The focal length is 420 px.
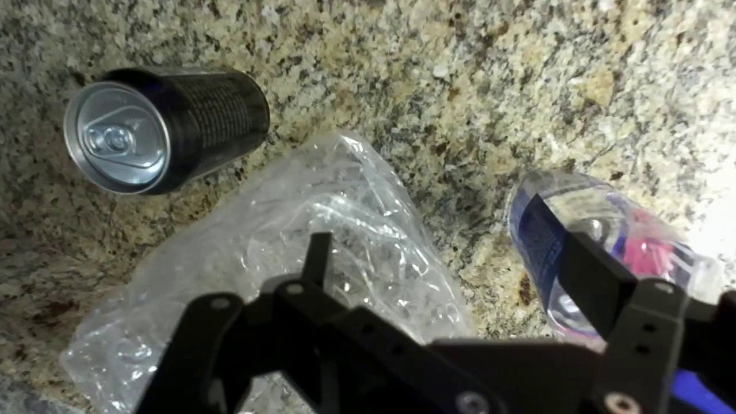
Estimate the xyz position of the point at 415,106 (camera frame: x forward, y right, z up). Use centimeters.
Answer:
(29.4, 3.1, 7.1)

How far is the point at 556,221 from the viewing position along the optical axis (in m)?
0.213

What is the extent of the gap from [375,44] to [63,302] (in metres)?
0.308

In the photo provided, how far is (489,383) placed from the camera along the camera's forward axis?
3.29 inches

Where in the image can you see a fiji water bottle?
(644, 245)

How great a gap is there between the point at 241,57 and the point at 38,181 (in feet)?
0.705

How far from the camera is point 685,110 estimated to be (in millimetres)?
271

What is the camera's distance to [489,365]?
8.9 centimetres

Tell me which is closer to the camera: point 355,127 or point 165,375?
point 165,375

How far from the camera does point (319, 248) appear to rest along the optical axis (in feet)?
0.465

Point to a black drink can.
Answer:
(221,112)

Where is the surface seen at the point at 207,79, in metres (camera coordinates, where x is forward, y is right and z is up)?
(0.243, -0.094, 0.074)

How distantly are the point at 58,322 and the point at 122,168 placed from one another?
0.601 feet

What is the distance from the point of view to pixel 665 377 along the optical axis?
0.075 meters

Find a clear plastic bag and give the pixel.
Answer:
[248, 261]

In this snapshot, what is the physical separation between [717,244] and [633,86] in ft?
0.423

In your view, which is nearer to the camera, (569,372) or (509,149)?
(569,372)

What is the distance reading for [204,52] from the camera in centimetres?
30.3

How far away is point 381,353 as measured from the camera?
0.275ft
